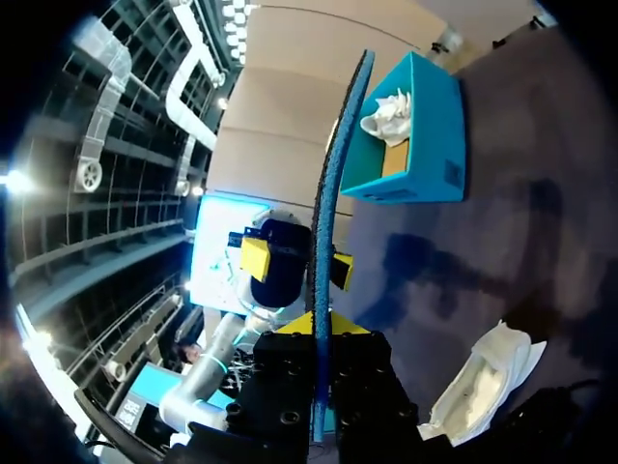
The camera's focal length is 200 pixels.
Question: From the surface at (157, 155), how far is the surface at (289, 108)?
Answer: around 406 cm

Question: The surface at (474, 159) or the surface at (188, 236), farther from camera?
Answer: the surface at (188, 236)

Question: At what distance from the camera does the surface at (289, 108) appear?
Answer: around 171 cm

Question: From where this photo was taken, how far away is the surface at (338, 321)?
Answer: around 10 cm

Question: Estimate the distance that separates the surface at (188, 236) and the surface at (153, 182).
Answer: around 222 cm

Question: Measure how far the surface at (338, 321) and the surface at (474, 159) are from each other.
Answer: around 38 cm

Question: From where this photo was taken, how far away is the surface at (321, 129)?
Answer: around 182 cm

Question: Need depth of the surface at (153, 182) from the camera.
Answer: around 376 cm

